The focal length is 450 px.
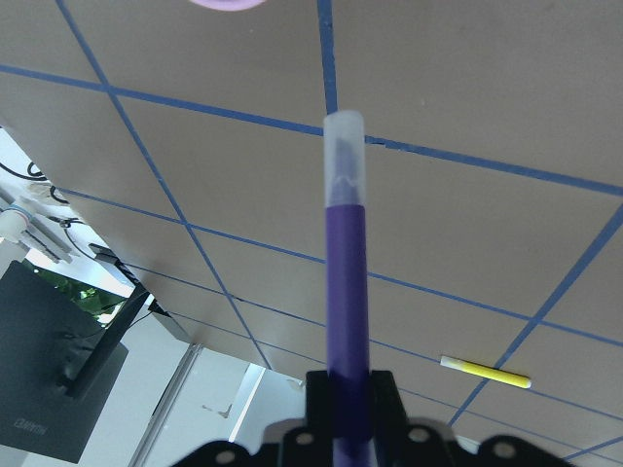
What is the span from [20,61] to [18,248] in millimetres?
1035

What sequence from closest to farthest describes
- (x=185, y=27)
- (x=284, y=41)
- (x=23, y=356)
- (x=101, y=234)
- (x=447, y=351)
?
(x=284, y=41)
(x=185, y=27)
(x=447, y=351)
(x=101, y=234)
(x=23, y=356)

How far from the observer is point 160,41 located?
1.243ft

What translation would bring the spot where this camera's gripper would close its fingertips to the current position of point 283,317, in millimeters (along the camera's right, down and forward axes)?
(-69, 96, 683)

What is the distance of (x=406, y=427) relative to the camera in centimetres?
11.5

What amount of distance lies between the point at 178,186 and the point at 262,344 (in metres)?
0.58

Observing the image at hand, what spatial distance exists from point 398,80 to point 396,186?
0.12 metres

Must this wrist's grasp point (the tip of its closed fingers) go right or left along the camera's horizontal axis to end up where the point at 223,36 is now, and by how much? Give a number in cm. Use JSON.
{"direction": "left", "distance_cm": 8.3}

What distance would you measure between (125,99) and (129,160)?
11.3 cm

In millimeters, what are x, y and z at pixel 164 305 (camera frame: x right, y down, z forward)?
(-358, 168, 1076)

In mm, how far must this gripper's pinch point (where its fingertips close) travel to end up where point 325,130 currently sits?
102

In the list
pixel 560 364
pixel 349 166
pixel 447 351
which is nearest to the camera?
pixel 349 166

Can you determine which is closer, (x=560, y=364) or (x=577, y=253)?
(x=577, y=253)

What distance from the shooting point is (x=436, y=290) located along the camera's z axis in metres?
0.56

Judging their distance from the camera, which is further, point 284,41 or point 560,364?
point 560,364

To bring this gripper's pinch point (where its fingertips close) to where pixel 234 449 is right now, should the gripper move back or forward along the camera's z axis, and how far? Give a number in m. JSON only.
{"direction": "back", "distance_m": 0.055}

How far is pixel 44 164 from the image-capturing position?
666 millimetres

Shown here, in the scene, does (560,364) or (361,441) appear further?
(560,364)

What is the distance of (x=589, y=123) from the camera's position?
30.0cm

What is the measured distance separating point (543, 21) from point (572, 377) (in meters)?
0.53

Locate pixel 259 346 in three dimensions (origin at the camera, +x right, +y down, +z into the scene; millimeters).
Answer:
(-131, 266, 1077)

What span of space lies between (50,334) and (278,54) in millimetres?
933

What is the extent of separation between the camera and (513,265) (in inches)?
17.97

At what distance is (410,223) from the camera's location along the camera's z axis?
18.17 inches

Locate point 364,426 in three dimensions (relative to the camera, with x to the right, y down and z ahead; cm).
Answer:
(1.6, 6.0, 14.1)

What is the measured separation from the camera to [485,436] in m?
1.00

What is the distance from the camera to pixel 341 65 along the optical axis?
1.092 ft
